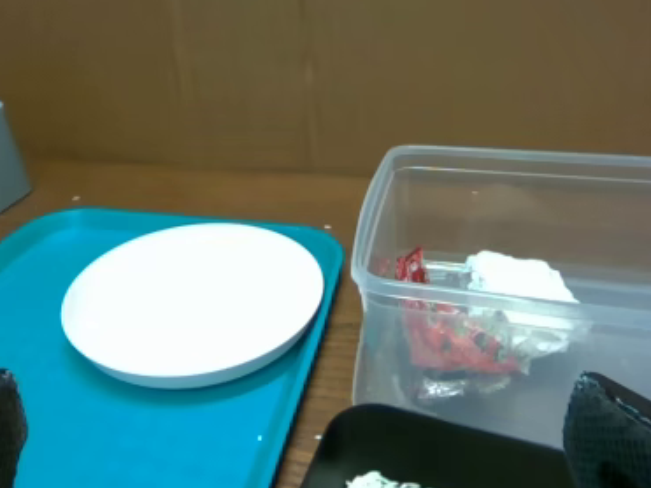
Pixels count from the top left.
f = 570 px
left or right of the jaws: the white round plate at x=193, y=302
left
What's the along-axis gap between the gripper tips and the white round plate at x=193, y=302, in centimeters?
27.4 centimeters
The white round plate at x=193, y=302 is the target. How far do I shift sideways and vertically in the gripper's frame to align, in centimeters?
7.4 centimeters left, 17.6 centimeters down
